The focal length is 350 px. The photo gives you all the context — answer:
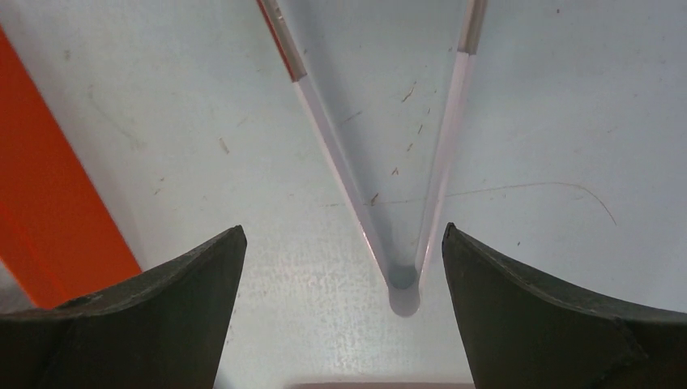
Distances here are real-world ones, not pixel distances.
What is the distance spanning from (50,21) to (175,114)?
0.070 m

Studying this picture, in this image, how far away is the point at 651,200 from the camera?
0.192 metres

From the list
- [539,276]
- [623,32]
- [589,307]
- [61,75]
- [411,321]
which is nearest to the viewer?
[589,307]

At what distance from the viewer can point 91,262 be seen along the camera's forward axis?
0.638 feet

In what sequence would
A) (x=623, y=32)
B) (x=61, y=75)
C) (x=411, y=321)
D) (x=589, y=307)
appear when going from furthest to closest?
(x=411, y=321), (x=61, y=75), (x=623, y=32), (x=589, y=307)

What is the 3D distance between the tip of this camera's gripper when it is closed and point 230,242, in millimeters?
46

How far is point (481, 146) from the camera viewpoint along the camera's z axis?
18.5cm

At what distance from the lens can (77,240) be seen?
0.189 meters

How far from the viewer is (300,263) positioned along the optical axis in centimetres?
22.2

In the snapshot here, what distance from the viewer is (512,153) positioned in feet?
0.609

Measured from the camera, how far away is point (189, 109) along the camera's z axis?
0.185m

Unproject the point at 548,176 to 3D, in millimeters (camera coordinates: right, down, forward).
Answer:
(110, -10, 190)

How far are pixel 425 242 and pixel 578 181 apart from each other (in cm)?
9.0

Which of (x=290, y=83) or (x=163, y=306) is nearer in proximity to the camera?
(x=163, y=306)

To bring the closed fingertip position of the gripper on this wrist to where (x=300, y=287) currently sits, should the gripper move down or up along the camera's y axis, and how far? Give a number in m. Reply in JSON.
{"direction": "down", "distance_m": 0.044}

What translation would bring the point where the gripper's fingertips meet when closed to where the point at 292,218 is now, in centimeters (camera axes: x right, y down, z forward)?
(-3.1, -0.3, 5.9)

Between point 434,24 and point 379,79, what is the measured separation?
35 millimetres

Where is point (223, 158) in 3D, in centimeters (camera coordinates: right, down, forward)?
(-6.9, -2.0, 19.5)

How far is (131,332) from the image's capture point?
0.071 metres

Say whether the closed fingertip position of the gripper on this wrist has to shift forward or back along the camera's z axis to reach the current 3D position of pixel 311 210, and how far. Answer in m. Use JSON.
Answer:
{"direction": "forward", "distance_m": 0.056}

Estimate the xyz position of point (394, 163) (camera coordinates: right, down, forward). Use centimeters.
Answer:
(2.6, -1.7, 19.1)

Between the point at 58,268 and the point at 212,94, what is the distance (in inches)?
4.64

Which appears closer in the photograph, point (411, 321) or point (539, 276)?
point (539, 276)

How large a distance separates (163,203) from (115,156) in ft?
0.120

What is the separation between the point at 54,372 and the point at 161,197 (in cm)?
16.7

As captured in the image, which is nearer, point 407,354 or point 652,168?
point 652,168

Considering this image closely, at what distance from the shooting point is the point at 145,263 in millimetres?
228
